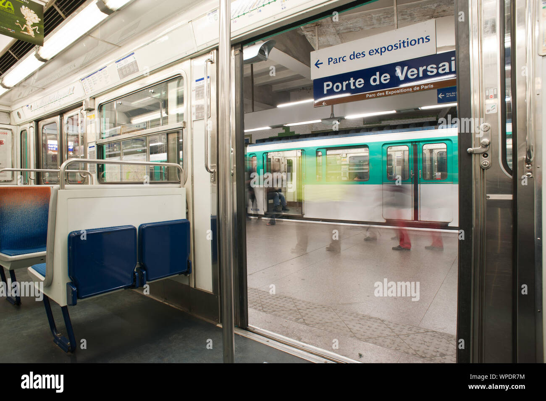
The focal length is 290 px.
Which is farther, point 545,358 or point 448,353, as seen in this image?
point 448,353

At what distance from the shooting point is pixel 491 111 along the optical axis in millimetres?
1454

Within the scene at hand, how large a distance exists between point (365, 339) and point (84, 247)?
220 cm

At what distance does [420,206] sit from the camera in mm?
6758

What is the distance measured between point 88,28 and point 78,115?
166 cm

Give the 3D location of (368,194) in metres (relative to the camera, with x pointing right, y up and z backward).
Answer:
(2.37, 0.16, -7.28)

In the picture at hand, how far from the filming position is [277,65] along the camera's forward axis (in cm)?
928

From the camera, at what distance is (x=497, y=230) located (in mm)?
1461

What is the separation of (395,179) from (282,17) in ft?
18.8

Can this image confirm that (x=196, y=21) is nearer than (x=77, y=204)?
No

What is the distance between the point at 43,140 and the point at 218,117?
4998mm

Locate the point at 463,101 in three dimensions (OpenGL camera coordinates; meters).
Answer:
(0.99, 0.52, -1.52)

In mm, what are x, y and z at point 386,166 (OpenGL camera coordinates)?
(2743, 811, -7059)

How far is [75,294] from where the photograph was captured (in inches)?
75.9

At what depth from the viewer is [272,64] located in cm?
877

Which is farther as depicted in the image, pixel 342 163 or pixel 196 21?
pixel 342 163

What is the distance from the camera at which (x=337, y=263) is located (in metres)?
4.61

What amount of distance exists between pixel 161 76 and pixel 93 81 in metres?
1.50

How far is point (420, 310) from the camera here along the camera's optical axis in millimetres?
2914

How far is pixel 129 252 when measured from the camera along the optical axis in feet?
7.37

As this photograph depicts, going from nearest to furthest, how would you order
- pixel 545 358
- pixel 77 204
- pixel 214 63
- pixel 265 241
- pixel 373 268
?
pixel 545 358, pixel 77 204, pixel 214 63, pixel 373 268, pixel 265 241

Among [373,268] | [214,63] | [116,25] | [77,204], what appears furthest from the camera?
[373,268]

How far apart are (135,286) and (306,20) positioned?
2413mm
